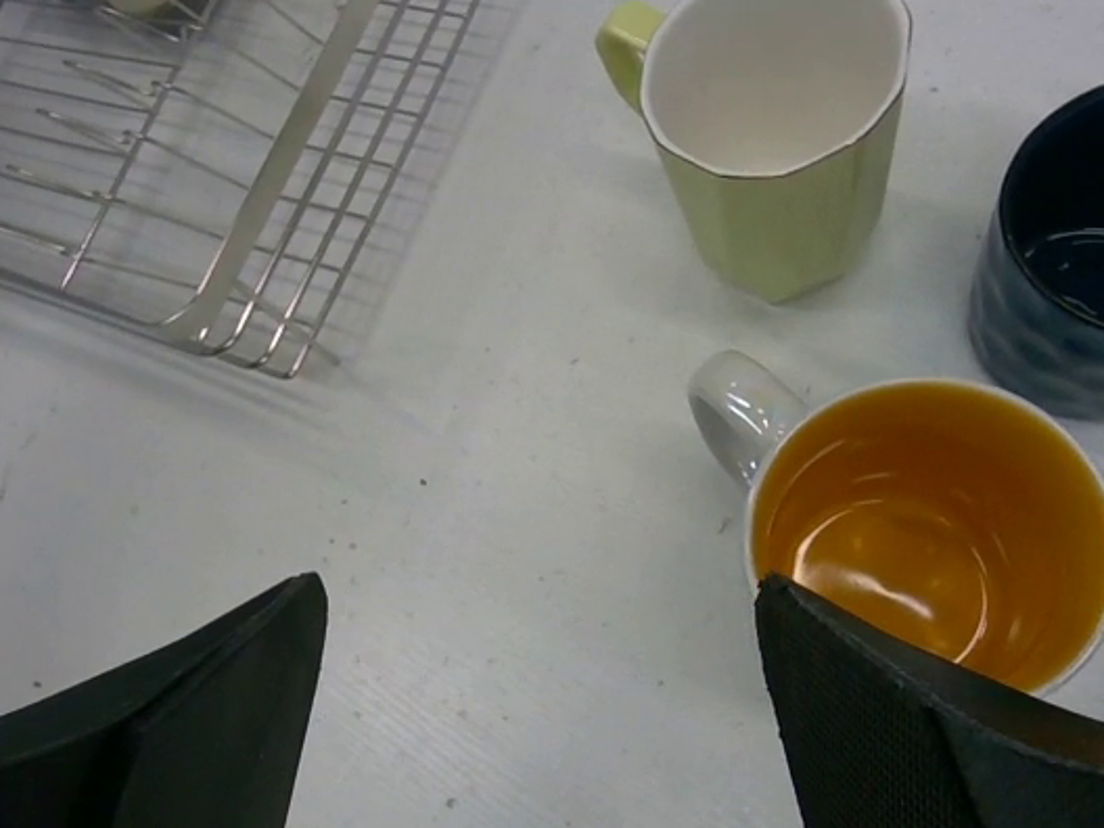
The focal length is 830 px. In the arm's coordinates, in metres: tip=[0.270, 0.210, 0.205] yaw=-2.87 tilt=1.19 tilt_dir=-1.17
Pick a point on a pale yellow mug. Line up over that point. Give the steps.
Pale yellow mug: at (766, 84)
Where the gripper would land: (692, 656)
Gap right in the picture ~ 0.050 m
Gap up in the picture ~ 0.193 m
Picture right, in the arm's axes = (cos(yaw), sin(yaw)) = (cos(-2.87), sin(-2.87)) = (-0.963, -0.268)
Picture up, in the arm's axes = (-sin(yaw), cos(yaw)) = (0.268, -0.963)
Move = gap right * picture right + gap up * picture up = 0.050 * (-0.963, -0.268) + 0.193 * (0.268, -0.963) = (0.004, -0.199) m
New position = tip + move = (0.270, 0.210) + (0.004, -0.199) = (0.274, 0.011) m
Length of the move = sqrt(0.004**2 + (-0.199)**2) = 0.199 m
Lined up to begin with (within 0.02 m)? 0.199 >= 0.02, so no
